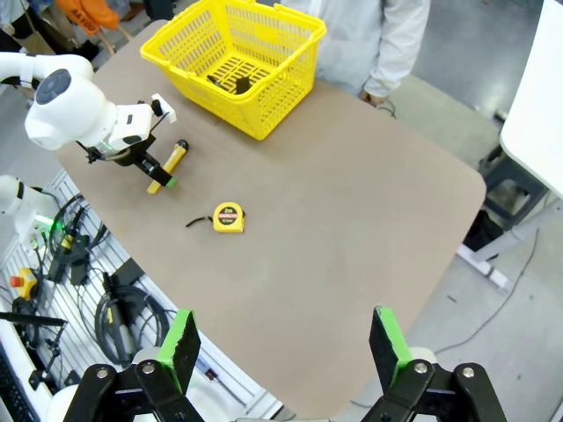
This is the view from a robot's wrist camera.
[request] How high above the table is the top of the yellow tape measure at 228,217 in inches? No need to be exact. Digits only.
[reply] 1
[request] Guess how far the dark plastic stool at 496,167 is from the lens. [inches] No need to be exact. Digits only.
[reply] 46
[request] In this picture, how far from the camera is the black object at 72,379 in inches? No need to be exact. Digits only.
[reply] 27
